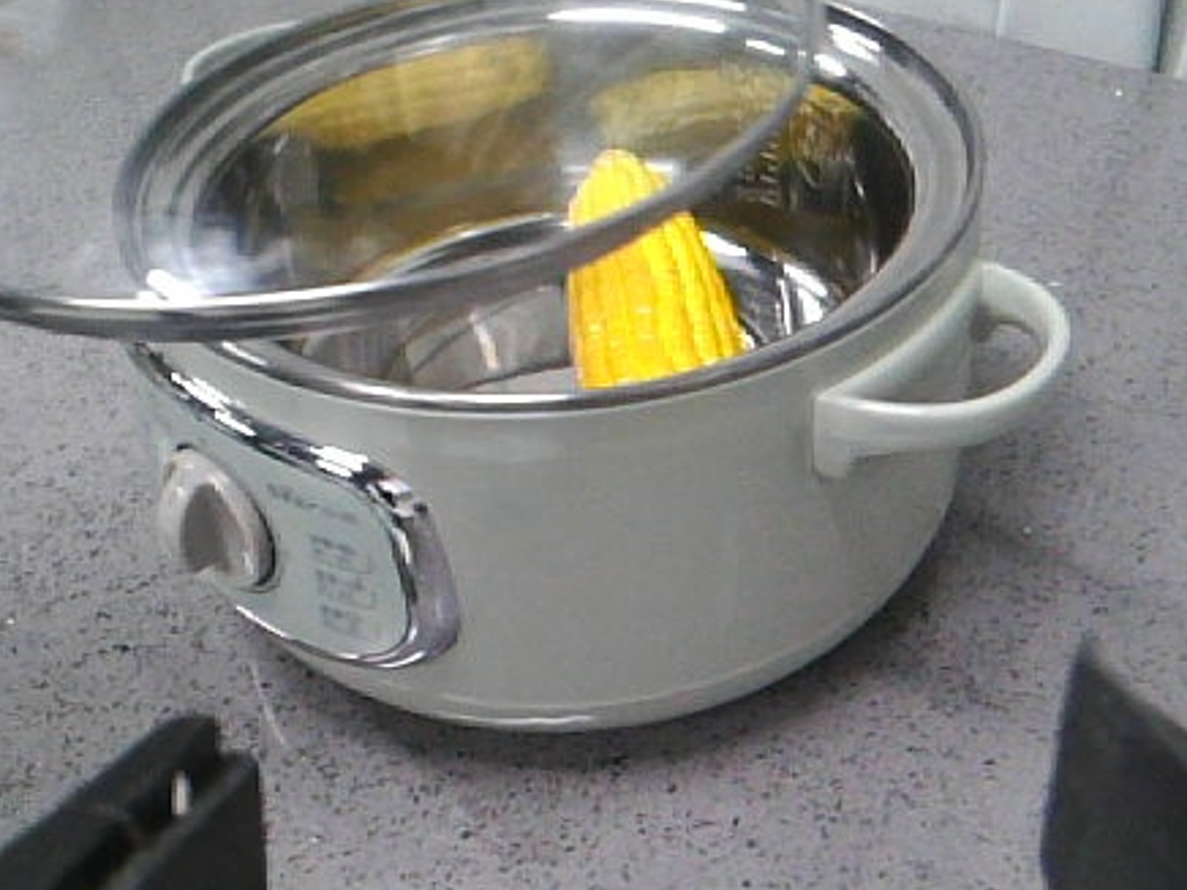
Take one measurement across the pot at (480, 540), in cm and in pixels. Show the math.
Real span: about 20.7 cm
Edge pixels: (247, 614), (980, 259)
Span in the image = sqrt((980 - 247)^2 + (614 - 259)^2) = 814 px
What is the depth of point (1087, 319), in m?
0.53
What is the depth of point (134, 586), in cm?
44.1
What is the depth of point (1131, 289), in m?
0.54
